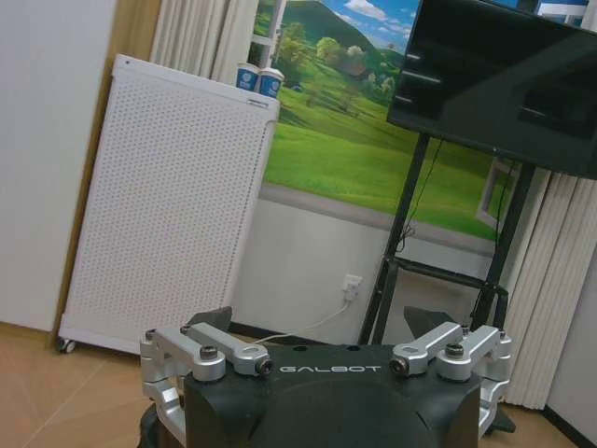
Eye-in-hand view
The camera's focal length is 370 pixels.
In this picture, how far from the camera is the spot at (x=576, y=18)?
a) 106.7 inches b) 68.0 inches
b
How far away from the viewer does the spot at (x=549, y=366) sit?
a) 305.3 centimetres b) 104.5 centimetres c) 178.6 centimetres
c
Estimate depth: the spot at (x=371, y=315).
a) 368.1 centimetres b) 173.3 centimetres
b
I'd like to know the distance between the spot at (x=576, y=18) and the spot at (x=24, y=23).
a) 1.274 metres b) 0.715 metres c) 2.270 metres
c
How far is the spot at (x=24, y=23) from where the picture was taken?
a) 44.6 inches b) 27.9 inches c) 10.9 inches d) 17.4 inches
a
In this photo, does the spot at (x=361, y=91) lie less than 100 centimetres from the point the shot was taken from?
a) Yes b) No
b
